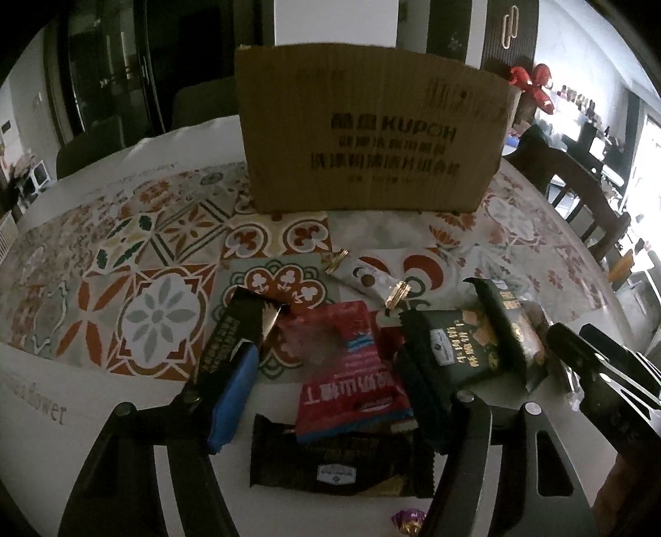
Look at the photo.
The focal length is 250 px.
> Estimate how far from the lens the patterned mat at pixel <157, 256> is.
0.193 m
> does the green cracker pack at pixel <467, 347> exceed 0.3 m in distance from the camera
no
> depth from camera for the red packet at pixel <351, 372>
0.114 m
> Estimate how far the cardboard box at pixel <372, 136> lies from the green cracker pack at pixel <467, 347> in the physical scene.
0.158 m
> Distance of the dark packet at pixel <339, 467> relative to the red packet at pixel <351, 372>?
0.049 m
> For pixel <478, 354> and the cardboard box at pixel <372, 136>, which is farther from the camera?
the cardboard box at pixel <372, 136>
